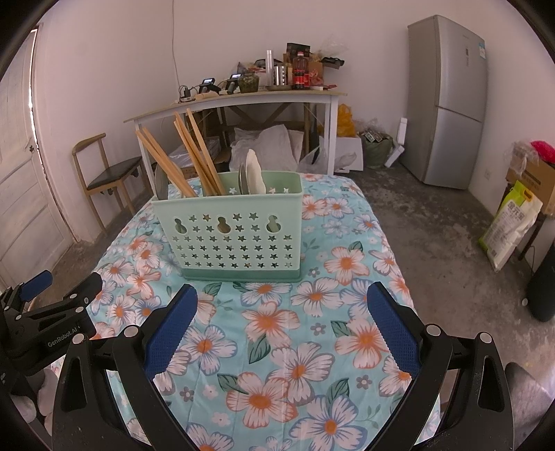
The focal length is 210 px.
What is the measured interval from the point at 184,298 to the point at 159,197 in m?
0.187

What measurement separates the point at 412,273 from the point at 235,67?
202.0 centimetres

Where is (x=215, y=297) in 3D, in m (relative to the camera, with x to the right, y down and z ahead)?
(-0.091, 0.091, 0.263)

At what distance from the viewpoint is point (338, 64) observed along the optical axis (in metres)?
1.412

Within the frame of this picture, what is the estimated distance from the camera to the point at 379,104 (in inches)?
66.40

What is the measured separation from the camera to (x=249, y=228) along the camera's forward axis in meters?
0.237

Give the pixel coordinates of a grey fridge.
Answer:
(447, 101)

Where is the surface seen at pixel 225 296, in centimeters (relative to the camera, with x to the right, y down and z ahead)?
(-7.6, 9.0, 26.5)

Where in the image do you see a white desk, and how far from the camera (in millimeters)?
[243, 101], 816 millimeters

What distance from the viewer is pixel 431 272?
86.7 cm

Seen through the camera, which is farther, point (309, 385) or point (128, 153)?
point (128, 153)

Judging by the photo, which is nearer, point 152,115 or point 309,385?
point 309,385

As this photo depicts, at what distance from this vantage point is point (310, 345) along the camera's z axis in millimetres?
210

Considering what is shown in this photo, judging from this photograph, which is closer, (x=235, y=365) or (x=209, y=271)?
(x=235, y=365)

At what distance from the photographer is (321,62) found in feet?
4.485

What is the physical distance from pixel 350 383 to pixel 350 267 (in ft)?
0.526

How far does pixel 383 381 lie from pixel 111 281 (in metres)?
0.412

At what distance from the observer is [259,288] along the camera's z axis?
0.918ft

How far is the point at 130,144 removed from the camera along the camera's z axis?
4.557 feet

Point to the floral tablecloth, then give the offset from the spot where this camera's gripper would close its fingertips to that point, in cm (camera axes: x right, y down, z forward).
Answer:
[284,347], offset (0.1, 9.5, 8.0)
